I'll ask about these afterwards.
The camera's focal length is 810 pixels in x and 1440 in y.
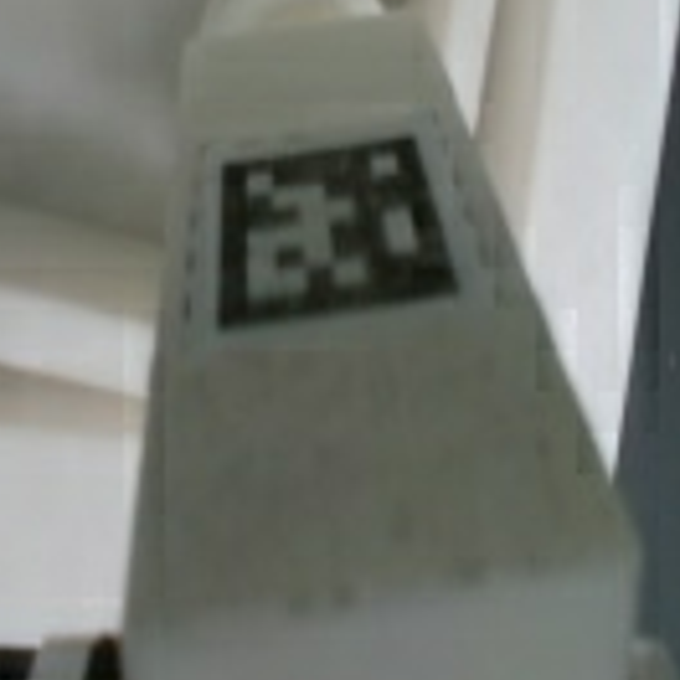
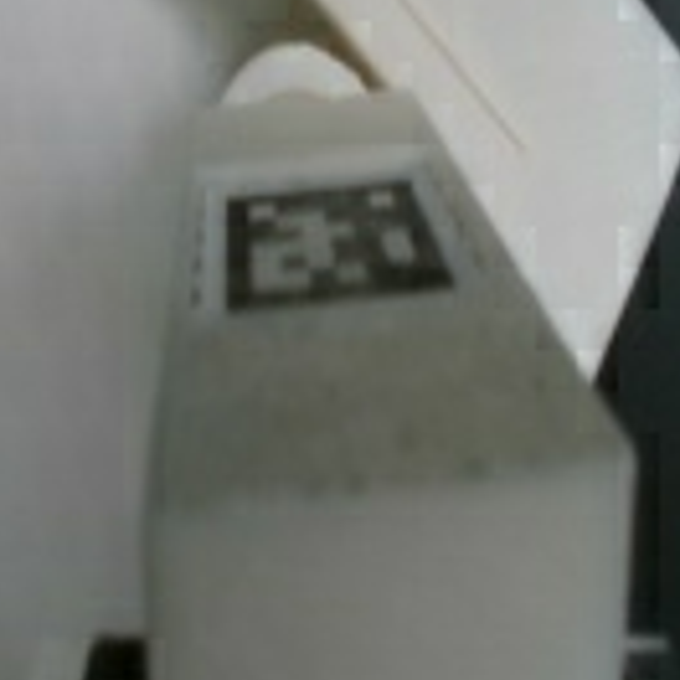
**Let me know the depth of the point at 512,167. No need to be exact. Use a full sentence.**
The camera is separated from the point at 512,167 by 12 cm.

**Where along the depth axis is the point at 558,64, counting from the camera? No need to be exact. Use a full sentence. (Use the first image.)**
From the look of it, the point at 558,64 is 12 cm from the camera.

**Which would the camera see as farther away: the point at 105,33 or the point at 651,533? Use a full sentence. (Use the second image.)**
Between the point at 105,33 and the point at 651,533, the greater distance from the camera belongs to the point at 651,533.

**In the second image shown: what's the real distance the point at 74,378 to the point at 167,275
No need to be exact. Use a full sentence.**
The 3D distance between the point at 74,378 and the point at 167,275 comes to 2 cm.

